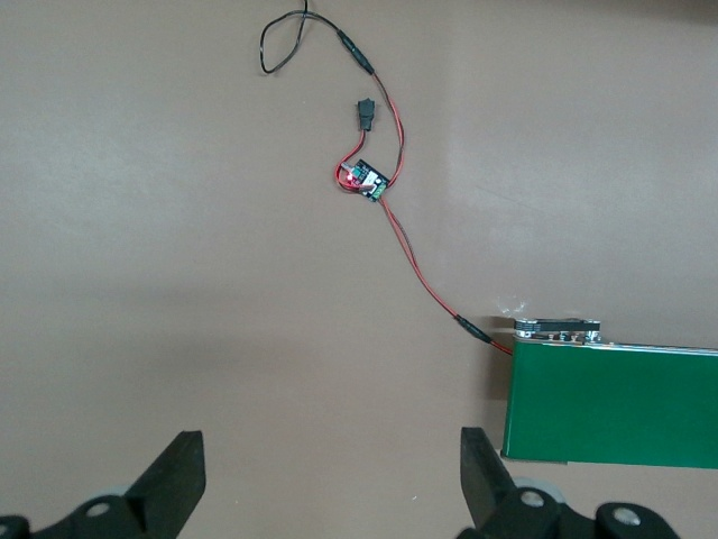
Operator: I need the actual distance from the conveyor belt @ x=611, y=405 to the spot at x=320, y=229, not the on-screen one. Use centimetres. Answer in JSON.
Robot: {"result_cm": 43.2}
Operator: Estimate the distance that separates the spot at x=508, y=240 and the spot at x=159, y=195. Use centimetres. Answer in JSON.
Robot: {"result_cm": 47.0}
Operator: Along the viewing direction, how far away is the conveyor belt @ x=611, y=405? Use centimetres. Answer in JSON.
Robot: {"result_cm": 53.8}
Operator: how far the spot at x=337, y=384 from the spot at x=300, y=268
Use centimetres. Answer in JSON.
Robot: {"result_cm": 16.7}
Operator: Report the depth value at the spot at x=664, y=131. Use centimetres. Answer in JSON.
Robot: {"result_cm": 57.7}
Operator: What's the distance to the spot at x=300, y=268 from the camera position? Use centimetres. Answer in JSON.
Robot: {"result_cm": 58.5}
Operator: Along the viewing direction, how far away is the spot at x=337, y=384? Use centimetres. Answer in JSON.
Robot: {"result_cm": 60.1}
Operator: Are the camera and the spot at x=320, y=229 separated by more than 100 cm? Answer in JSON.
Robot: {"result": false}
